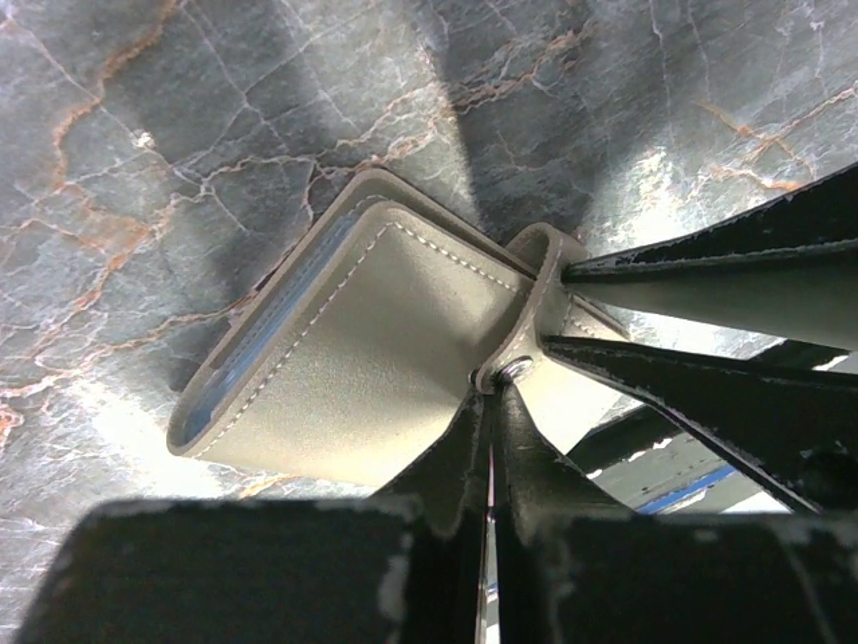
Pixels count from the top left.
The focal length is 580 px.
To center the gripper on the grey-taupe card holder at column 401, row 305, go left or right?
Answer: left
